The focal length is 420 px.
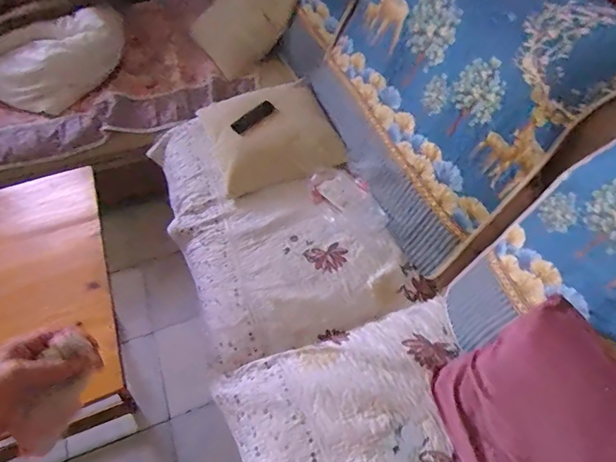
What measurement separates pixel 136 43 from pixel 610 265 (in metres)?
1.476

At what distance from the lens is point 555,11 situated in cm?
81.6

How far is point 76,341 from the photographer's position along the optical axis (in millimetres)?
427

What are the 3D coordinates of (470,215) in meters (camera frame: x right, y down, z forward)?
(0.375, -0.037, 0.975)

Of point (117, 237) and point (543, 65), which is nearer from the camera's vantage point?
point (543, 65)

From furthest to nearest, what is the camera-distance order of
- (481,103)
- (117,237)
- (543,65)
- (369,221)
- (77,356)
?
(117,237) → (369,221) → (481,103) → (543,65) → (77,356)

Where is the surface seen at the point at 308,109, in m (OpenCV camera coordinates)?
(0.001, -0.366, 1.274)

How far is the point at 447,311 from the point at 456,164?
355 mm

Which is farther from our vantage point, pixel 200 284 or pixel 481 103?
pixel 200 284

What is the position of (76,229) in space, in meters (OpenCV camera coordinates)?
(-0.561, -0.004, 1.026)

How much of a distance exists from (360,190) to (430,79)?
0.338 meters

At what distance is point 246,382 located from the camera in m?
0.960

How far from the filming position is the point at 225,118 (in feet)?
4.283

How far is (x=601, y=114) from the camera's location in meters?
0.806

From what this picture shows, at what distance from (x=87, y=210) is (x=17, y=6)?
2.536ft

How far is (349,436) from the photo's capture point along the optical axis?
85.4 cm

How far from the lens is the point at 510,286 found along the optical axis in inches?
34.30

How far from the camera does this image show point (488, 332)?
0.902 meters

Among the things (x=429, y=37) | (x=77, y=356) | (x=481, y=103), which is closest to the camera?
(x=77, y=356)

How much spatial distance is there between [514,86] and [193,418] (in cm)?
118.4

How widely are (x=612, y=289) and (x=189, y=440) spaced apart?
1102 millimetres

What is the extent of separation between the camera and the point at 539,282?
0.824m

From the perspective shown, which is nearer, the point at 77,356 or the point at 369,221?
the point at 77,356
